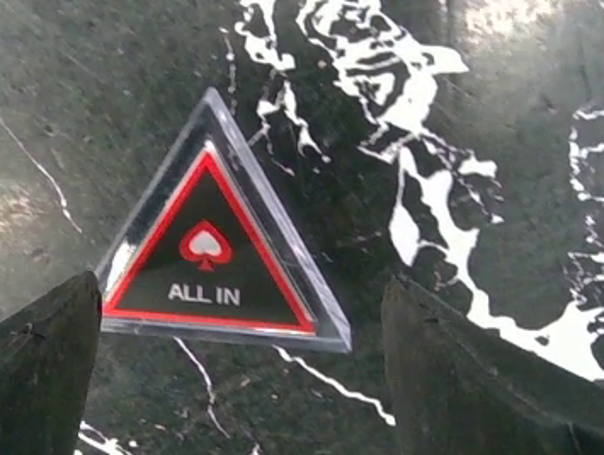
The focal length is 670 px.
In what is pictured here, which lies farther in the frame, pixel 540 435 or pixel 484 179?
pixel 484 179

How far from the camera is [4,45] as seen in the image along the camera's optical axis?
5.51 inches

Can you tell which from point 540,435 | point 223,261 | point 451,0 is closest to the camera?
point 540,435

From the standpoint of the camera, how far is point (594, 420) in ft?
0.247

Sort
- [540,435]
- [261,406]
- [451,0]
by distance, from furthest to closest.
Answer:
[261,406] > [451,0] > [540,435]

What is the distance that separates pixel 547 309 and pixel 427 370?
7.0cm

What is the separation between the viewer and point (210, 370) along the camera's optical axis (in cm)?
18.4

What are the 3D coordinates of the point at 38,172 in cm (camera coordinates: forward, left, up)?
(15.5, 6.4, 1.3)

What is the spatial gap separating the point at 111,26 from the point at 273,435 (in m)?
0.123

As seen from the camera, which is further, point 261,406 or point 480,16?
point 261,406

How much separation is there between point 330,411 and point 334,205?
66 millimetres

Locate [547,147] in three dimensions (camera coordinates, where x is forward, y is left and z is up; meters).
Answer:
(0.150, -0.053, 0.018)

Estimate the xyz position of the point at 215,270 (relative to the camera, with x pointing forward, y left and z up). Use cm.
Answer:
(15.7, 2.1, -1.0)

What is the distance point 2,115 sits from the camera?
0.148 meters

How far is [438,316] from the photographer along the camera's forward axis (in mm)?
119

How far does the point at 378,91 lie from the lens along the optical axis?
0.471 feet

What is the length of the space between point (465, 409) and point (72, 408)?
73 millimetres

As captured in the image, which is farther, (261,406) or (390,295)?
(261,406)

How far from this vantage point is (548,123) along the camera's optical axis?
0.482 feet

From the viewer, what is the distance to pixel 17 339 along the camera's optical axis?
0.327 ft

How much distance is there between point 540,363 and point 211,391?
11.1cm

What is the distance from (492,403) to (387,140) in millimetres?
76

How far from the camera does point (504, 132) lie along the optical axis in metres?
0.148
